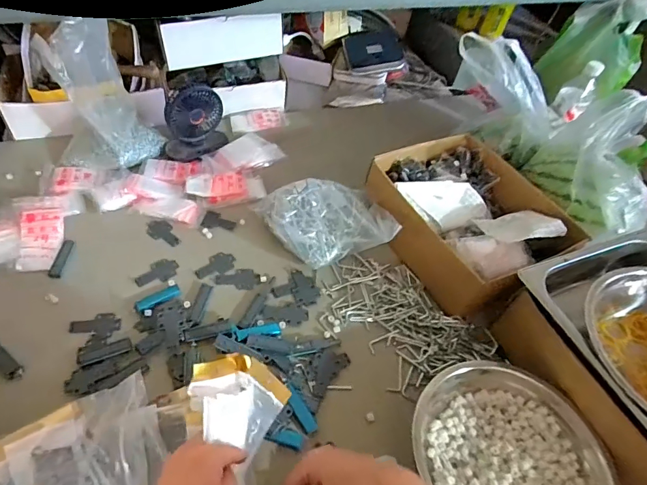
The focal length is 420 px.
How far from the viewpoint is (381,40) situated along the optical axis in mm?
1177

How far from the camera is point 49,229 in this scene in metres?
0.723

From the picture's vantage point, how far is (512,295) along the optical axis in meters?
0.672

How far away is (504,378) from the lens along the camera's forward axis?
642 mm

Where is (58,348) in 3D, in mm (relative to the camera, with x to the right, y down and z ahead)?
(-404, 161, 610)

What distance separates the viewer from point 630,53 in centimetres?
123.1

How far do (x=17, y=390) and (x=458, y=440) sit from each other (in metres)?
0.629

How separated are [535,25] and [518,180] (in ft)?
2.617

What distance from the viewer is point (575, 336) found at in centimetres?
57.8

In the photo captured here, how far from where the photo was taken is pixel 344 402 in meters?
0.632

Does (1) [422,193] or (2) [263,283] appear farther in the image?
(1) [422,193]

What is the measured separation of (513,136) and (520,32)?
783 mm

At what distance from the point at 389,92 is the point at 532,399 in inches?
34.22

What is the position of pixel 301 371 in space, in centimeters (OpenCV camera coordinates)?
(-3.5, 19.7, 64.7)

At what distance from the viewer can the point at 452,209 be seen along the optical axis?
0.821m

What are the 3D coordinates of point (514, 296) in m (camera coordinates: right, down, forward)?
(0.287, 0.082, 0.670)

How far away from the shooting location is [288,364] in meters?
0.642

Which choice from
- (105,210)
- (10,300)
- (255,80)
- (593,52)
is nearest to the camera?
(10,300)

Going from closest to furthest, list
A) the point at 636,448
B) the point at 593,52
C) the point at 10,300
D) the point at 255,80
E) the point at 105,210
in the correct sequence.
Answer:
the point at 636,448 < the point at 10,300 < the point at 105,210 < the point at 255,80 < the point at 593,52

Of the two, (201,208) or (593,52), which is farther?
(593,52)

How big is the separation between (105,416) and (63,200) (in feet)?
1.577

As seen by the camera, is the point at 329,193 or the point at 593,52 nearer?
the point at 329,193

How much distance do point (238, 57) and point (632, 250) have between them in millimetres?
880
